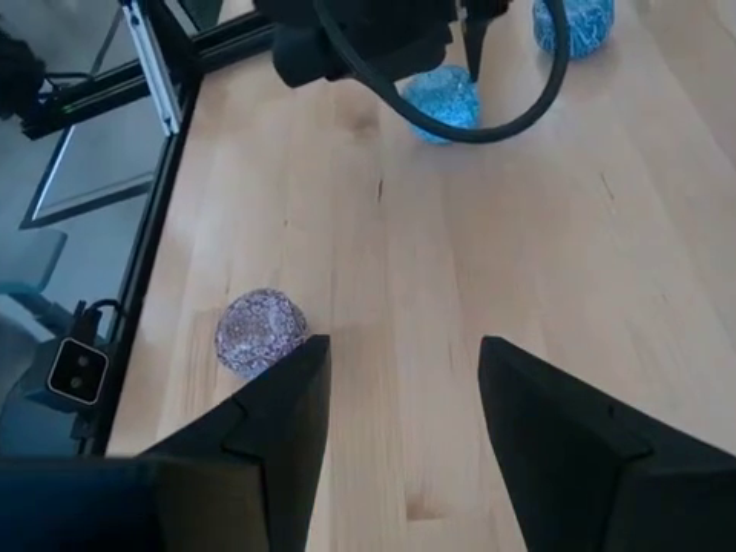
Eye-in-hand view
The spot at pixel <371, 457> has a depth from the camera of 30.2 centimetres.
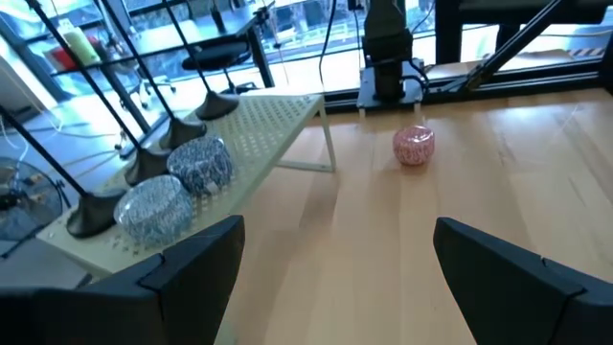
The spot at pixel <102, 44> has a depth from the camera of 212.8 centimetres.
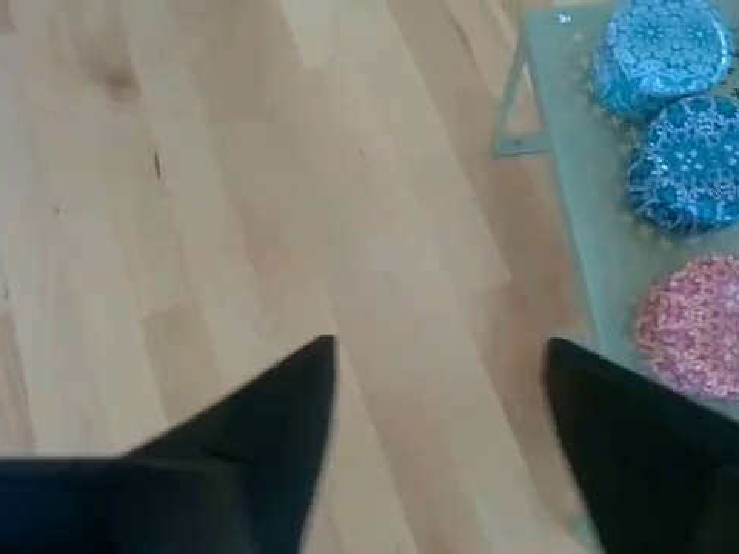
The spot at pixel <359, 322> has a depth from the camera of 38.3 centimetres.
